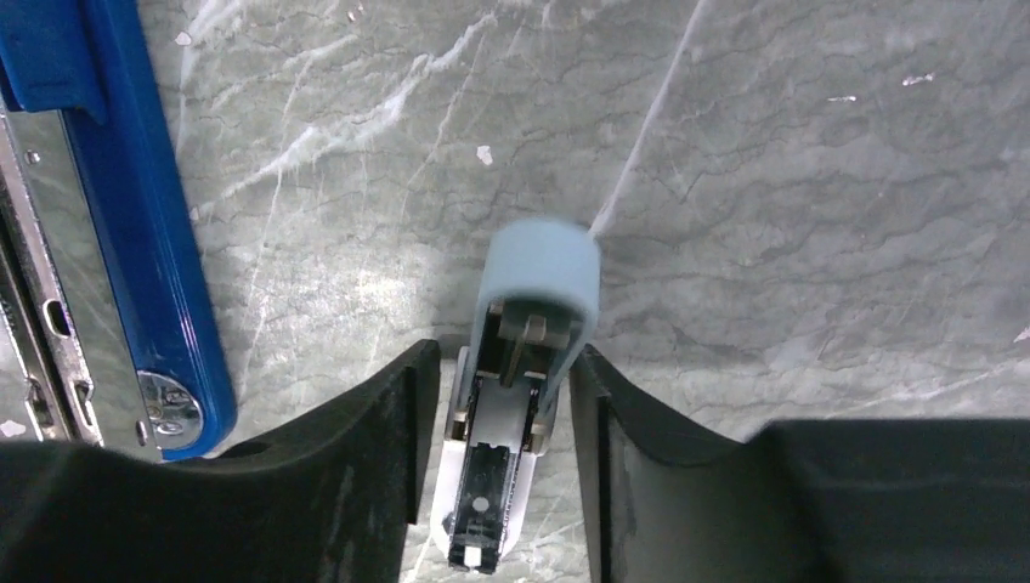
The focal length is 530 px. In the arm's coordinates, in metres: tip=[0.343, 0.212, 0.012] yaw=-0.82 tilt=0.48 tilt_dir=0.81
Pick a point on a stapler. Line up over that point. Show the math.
Stapler: pixel (535, 318)
Going straight down, the gripper lands at: (504, 355)
Error right in the image ≈ 0.008 m
Error up in the image ≈ 0.021 m
Image right, in the arm's axes = (cos(yaw), sin(yaw)) = (cos(-0.82), sin(-0.82)) = (0.682, -0.731)
Image up, in the arm's axes = (-sin(yaw), cos(yaw)) = (0.731, 0.682)
Move = error right × image right + error up × image up = 0.008 × (0.682, -0.731) + 0.021 × (0.731, 0.682) = (0.021, 0.008) m
Goal = tip + move = (0.343, 0.212) + (0.021, 0.008) = (0.364, 0.220) m
Distance to move = √(0.021² + 0.008²) = 0.022 m
Lined up before moving (within 0.02 m)? 0.022 ≥ 0.02, so no
